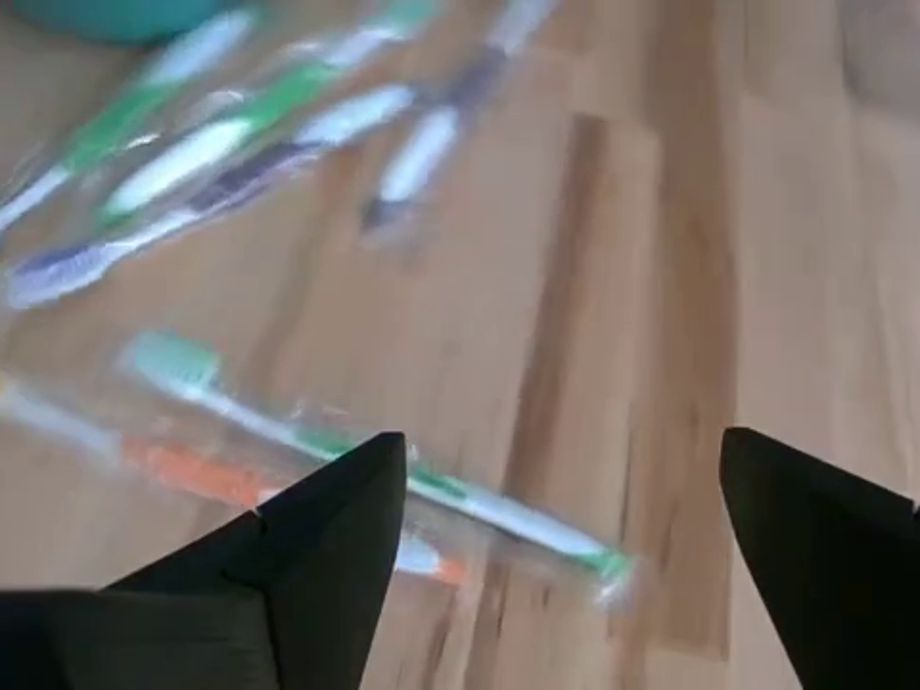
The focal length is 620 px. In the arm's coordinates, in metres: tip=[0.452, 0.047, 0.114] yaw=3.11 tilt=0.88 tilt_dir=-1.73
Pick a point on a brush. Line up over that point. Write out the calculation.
Brush: pixel (58, 271)
Going straight down, the gripper lands at: (495, 565)
Gap right in the image ~ -0.165 m
Gap up in the image ~ 0.094 m
Image right, in the arm's axes = (cos(yaw), sin(yaw)) = (cos(3.11), sin(3.11)) = (-1.000, 0.032)
Image up, in the arm's axes = (-sin(yaw), cos(yaw)) = (-0.032, -1.000)
Move = gap right * image right + gap up * image up = -0.165 * (-1.000, 0.032) + 0.094 * (-0.032, -1.000) = (0.162, -0.099) m
New position = tip + move = (0.452, 0.047) + (0.162, -0.099) = (0.614, -0.052) m
Distance to move = sqrt(0.162**2 + (-0.099)**2) = 0.190 m
Lined up to begin with (within 0.02 m)? 0.190 >= 0.02, so no
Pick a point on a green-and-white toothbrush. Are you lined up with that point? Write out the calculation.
Green-and-white toothbrush: pixel (165, 361)
Going straight down, the gripper lands at: (495, 565)
Gap right in the image ~ -0.120 m
Gap up in the image ~ 0.063 m
Image right, in the arm's axes = (cos(yaw), sin(yaw)) = (cos(3.11), sin(3.11)) = (-1.000, 0.032)
Image up, in the arm's axes = (-sin(yaw), cos(yaw)) = (-0.032, -1.000)
Move = gap right * image right + gap up * image up = -0.120 * (-1.000, 0.032) + 0.063 * (-0.032, -1.000) = (0.118, -0.067) m
New position = tip + move = (0.452, 0.047) + (0.118, -0.067) = (0.570, -0.020) m
Distance to move = sqrt(0.118**2 + (-0.067)**2) = 0.136 m
Lined up (within 0.02 m)? 0.136 >= 0.02, so no
